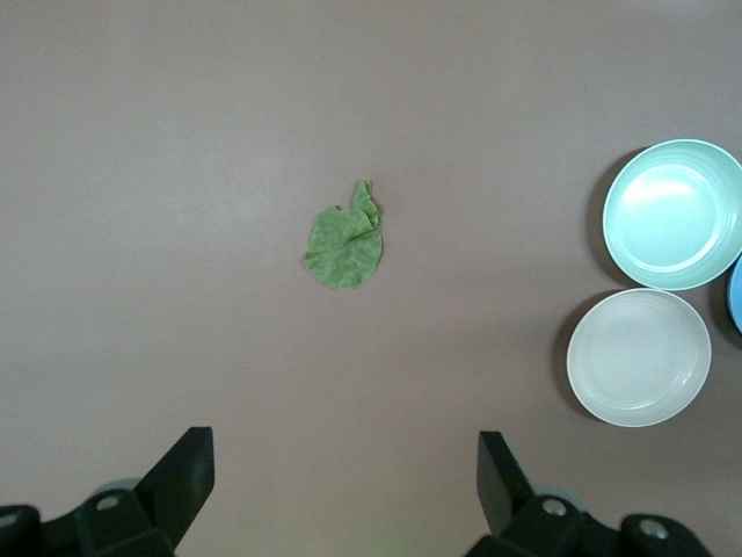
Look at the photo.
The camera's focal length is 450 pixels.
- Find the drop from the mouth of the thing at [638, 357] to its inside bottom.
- about 1.7 cm
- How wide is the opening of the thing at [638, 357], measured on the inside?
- about 18.3 cm
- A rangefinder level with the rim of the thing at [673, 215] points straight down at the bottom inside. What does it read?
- about 1.8 cm
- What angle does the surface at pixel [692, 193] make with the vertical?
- about 89°
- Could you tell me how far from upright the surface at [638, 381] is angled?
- about 89°
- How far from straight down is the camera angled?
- about 7°
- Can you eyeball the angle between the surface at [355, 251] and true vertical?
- about 85°
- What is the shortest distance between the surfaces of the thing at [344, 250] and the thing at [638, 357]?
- about 28.8 cm
